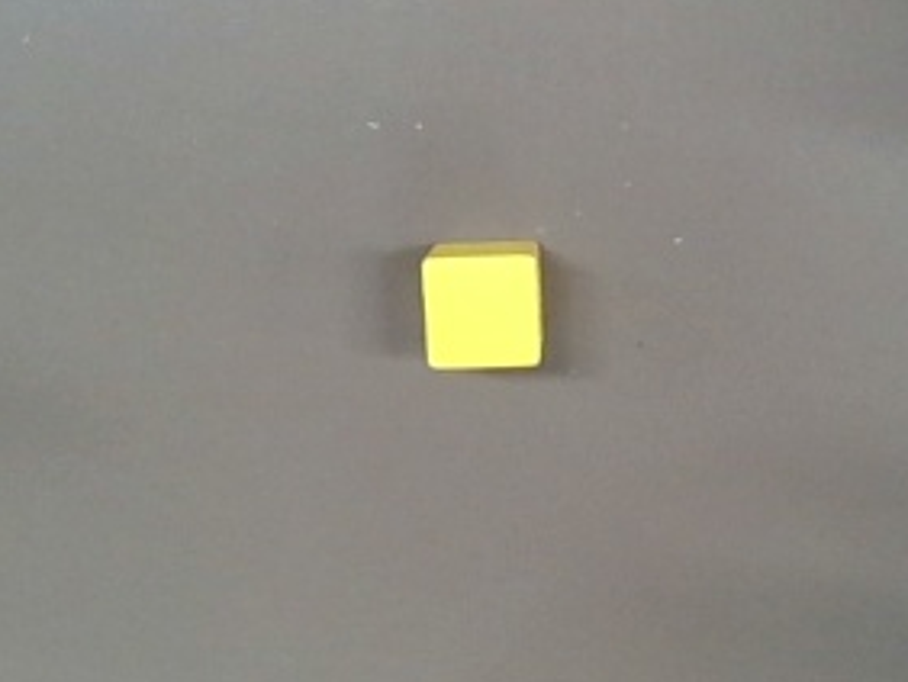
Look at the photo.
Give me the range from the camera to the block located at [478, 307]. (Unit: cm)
Roughly 54.3 cm from the viewpoint.

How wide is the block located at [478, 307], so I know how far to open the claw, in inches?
Close to 2.1 in.

